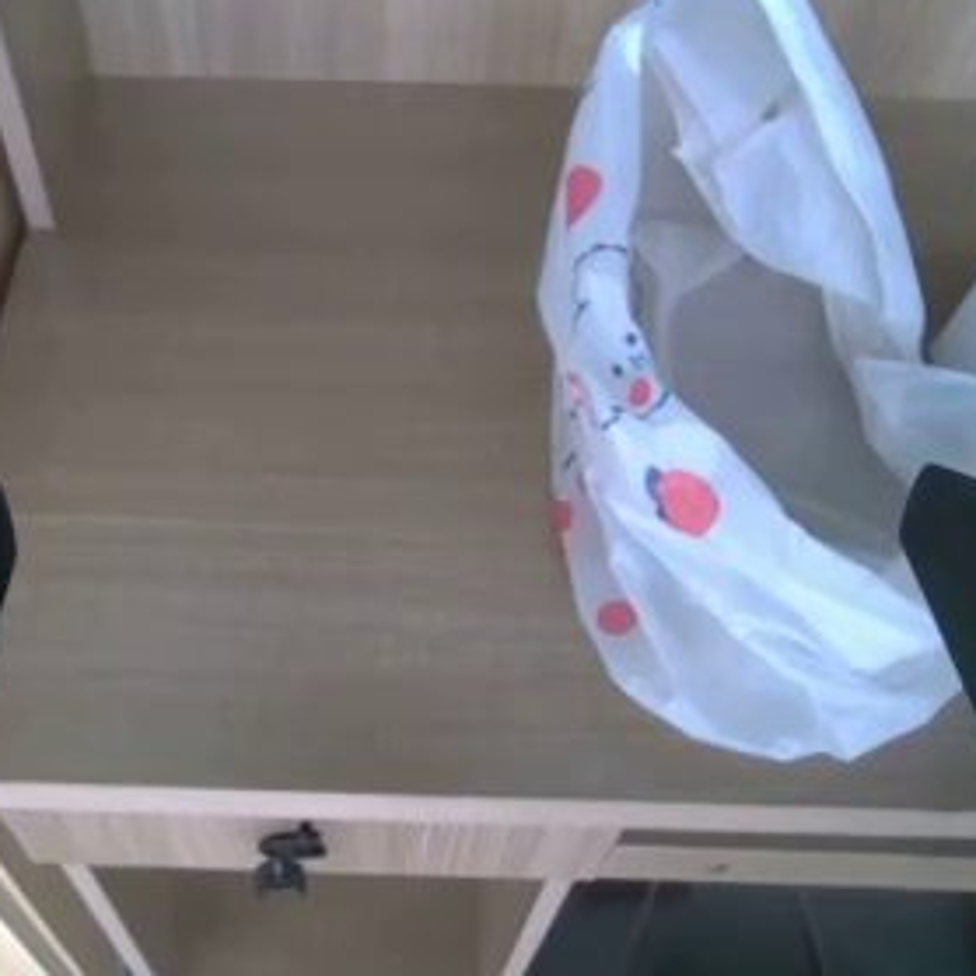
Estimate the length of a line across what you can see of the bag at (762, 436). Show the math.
Actual size ≈ 27.2 cm
Opposite edges: (581, 104), (919, 724)
Apparent size = √((919 − 581)² + (724 − 104)²) = 706 px
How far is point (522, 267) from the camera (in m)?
0.64
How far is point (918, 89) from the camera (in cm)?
71.6
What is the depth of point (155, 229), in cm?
64.9
